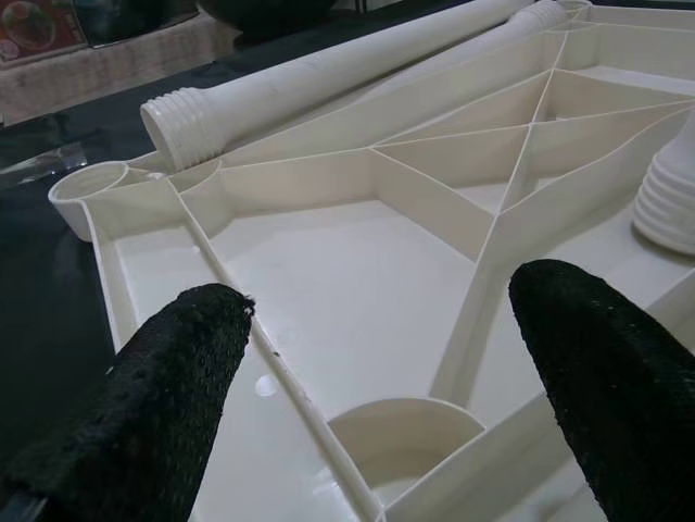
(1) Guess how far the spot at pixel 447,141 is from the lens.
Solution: 0.274 m
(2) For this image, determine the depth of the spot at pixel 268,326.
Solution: 0.211 m
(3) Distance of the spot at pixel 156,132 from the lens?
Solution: 0.277 m
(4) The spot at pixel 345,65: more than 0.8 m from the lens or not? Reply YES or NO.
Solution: NO
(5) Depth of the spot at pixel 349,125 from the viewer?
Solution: 0.309 m
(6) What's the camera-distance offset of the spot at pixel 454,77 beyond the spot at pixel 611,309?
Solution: 0.267 m
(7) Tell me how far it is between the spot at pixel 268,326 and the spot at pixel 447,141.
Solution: 0.158 m
